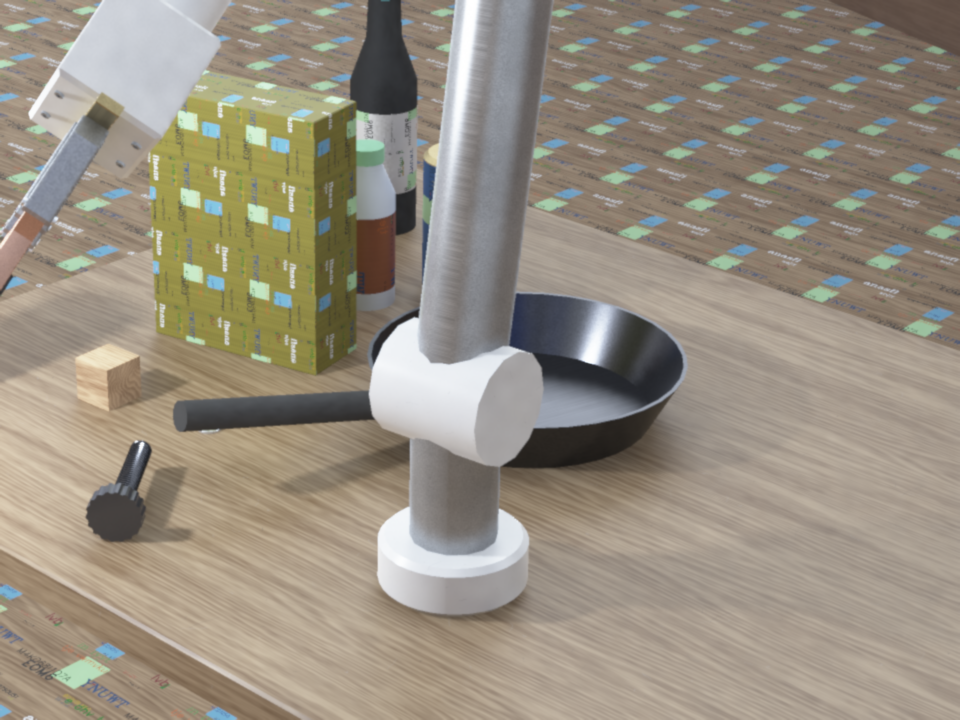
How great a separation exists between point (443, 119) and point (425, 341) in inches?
5.38

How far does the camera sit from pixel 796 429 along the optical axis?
1622mm

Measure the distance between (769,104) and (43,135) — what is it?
5.456 ft

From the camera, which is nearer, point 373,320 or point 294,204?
point 294,204

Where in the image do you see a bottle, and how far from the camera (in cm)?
[374, 229], 177.2 cm

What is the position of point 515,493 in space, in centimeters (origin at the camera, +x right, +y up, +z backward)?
(2.5, -9.4, -152.1)

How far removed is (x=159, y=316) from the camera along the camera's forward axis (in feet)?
5.718

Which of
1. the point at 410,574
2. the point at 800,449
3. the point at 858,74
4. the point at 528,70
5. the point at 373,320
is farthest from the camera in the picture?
the point at 858,74

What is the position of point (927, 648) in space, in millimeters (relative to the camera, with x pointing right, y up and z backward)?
(279, -180, -1352)

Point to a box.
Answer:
[257, 223]

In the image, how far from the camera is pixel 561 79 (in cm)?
518.2

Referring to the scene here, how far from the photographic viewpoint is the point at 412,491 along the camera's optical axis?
4.513ft

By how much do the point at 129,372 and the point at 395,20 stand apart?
1.450 ft

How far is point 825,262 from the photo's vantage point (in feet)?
13.716

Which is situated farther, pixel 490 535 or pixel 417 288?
pixel 417 288

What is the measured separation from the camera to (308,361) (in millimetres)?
1683

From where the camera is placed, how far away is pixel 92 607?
138.6 cm

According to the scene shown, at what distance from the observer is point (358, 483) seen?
1529 millimetres

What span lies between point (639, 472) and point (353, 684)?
337 millimetres
